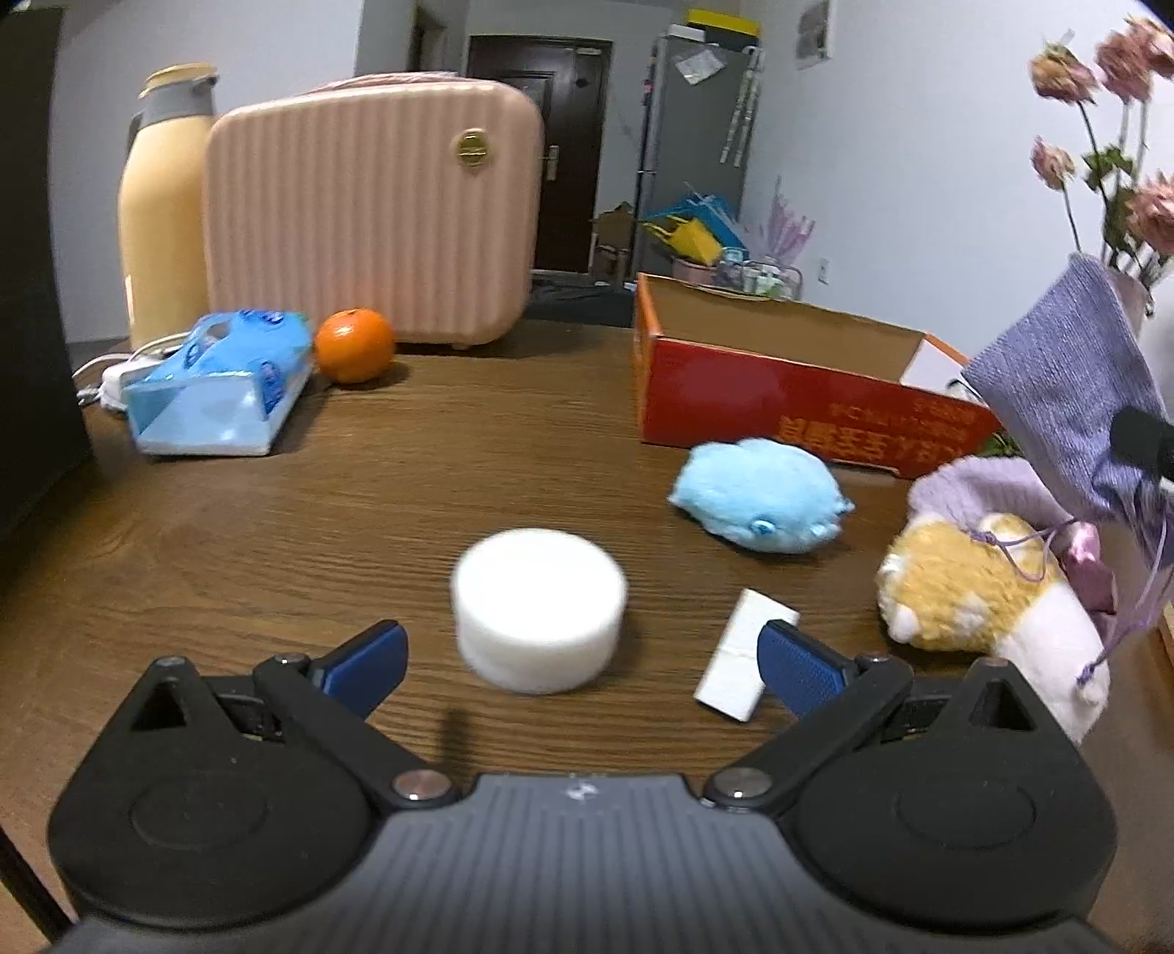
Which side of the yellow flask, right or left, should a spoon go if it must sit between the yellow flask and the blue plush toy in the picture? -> Right
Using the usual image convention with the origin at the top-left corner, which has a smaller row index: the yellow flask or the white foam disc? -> The yellow flask
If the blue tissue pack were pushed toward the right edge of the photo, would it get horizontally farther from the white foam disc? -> No
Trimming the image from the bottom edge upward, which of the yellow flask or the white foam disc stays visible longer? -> The yellow flask
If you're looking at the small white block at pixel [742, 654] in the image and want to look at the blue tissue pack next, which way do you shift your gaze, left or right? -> Left
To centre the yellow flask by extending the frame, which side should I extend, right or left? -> Left
